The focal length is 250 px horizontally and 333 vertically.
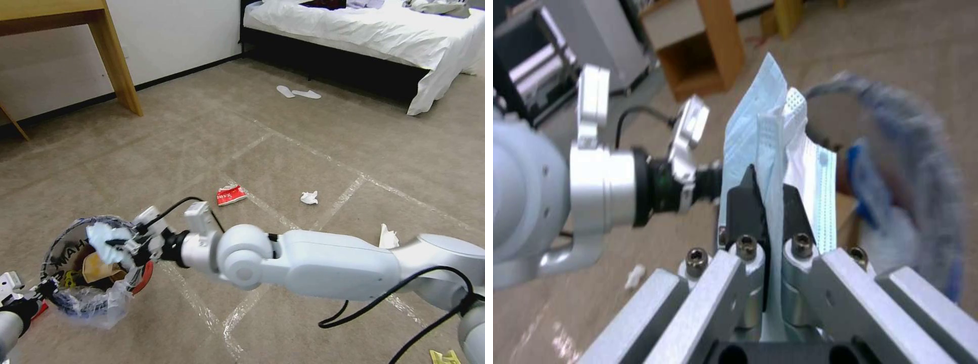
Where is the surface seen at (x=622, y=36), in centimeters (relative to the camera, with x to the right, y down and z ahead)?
(-94.4, -92.1, 207.1)

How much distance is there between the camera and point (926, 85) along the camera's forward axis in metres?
0.817

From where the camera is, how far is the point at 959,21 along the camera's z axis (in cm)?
93.3

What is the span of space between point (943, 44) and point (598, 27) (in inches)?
85.09

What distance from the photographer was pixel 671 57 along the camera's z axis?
151.6 centimetres

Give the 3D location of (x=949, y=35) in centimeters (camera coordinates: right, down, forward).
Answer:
(78.8, -40.7, 91.2)

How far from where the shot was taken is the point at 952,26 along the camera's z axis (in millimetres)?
930

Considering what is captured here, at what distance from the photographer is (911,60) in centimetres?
91.9

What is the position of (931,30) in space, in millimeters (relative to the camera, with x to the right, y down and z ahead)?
(771, -449, 971)

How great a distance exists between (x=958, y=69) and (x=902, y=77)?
14.7cm

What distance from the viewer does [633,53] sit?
215.8cm

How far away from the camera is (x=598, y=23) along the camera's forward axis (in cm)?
192.9

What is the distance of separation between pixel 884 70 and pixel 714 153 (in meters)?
0.718

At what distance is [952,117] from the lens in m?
0.709

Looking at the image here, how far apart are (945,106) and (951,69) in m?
0.157

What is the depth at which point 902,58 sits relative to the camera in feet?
3.096

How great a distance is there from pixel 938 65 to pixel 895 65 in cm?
12.9
